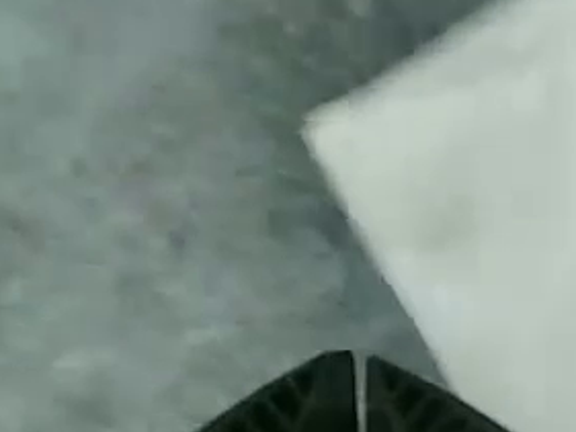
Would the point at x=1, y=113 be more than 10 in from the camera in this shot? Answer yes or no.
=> no
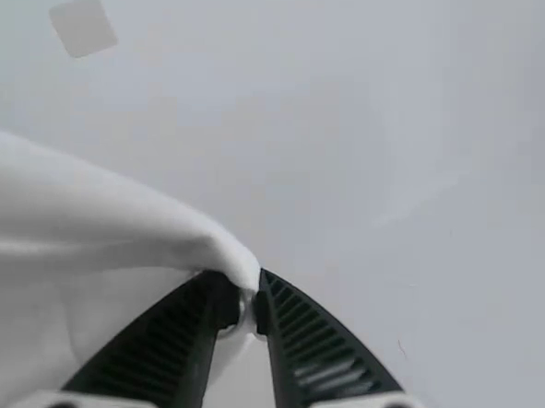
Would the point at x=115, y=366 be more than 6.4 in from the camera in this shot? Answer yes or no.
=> no
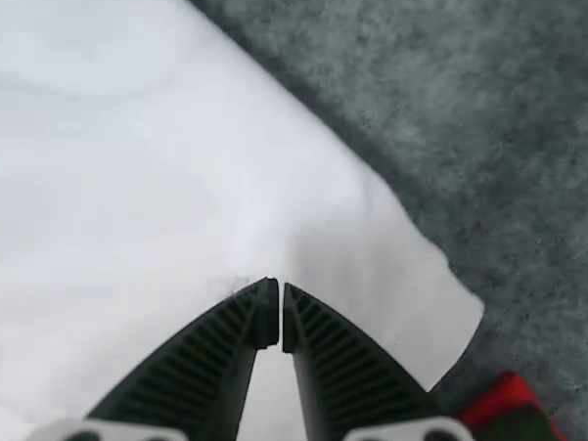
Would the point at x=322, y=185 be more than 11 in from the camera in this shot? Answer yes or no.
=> no
